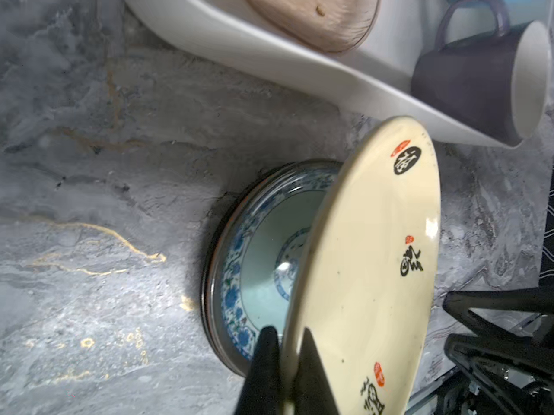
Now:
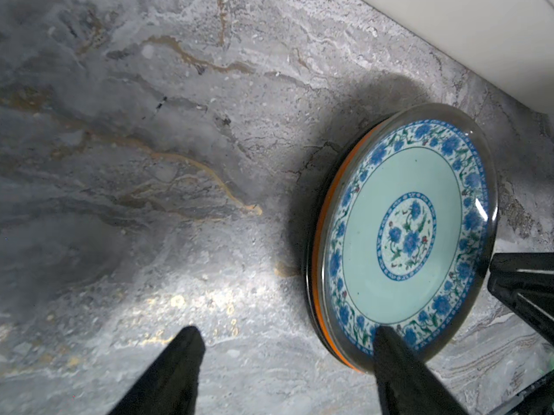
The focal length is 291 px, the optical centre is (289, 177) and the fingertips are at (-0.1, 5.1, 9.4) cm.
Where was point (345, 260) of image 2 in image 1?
[243, 292]
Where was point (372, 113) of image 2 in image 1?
[270, 162]
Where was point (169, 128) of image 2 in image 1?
[69, 202]
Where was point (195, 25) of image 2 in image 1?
[89, 113]
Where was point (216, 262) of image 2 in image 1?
[123, 306]
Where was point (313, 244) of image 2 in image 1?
[207, 282]
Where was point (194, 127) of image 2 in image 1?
[93, 197]
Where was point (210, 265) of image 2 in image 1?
[117, 309]
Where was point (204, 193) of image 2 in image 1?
[107, 251]
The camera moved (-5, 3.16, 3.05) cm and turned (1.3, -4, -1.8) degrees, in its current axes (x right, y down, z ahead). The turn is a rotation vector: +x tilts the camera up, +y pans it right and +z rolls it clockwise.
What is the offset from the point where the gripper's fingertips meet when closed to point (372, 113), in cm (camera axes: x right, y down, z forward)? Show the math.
In image 1: (270, 162)
Lens distortion: small
With the camera's turn undone = (270, 162) rotated by (-1.3, 4, 1.8) degrees = (291, 168)
Disparity in x = 291 - 372 = -81 px
Pixels from centre = 291 - 289 = 2 px
Depth = (focal length × move right - pixels from centre × move ahead) / disparity = (291 × (-5) - 2 × 3.05) / (-81) = (-1455 - 6.1) / (-81) = -1461.1 / (-81) = 18.0 cm
Right of the camera ≈ 5.1 cm
Down from the camera ≈ -3.7 cm
From the fingertips = (right, down, depth) - fingertips = (5.1, -3.7, 18.0) - (-0.1, 5.1, 9.4) = (5.2, -8.8, 8.6) cm
Would the fingertips close on that exact spot? no
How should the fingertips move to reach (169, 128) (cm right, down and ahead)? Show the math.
In image 1: (69, 202)
Lens distortion: small
With the camera's turn undone = (69, 202) rotated by (-1.3, 4, 1.8) degrees = (98, 201)
Disparity in y = 201 - 128 = 73 px
Pixels from centre = 201 - 177 = 24 px
Depth = (focal length × move down - pixels from centre × move ahead) / disparity = (291 × 3.16 - 24 × 3.05) / 73 = (919.56 - 73.2) / 73 = 846.36 / 73 = 11.6 cm
Right of the camera ≈ -4.8 cm
Down from the camera ≈ -1.8 cm
From the fingertips = (right, down, depth) - fingertips = (-4.8, -1.8, 11.6) - (-0.1, 5.1, 9.4) = (-4.7, -6.9, 2.2) cm
Would the fingertips close on that exact spot? no
